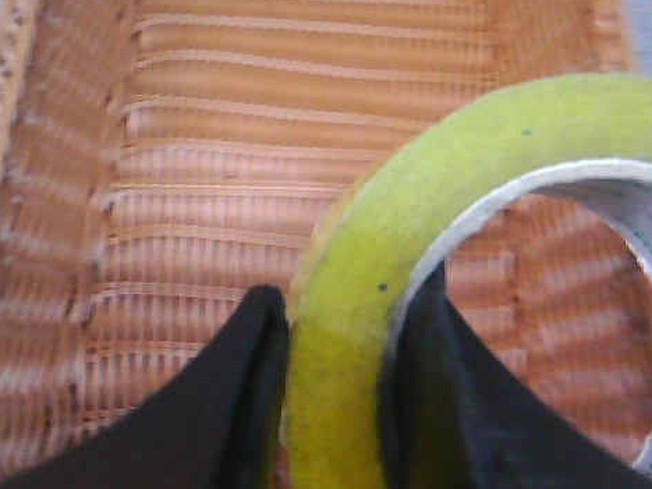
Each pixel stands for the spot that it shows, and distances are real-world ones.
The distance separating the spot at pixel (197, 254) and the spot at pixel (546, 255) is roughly 14 centimeters.
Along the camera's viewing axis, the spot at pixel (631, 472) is 7 centimeters out.
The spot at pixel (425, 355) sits 10 centimeters from the camera.
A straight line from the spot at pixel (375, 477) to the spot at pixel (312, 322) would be 3 centimeters long.
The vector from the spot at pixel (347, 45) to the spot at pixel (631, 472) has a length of 28 centimeters.
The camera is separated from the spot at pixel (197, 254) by 28 centimeters.
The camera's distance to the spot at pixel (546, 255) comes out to 27 centimeters.
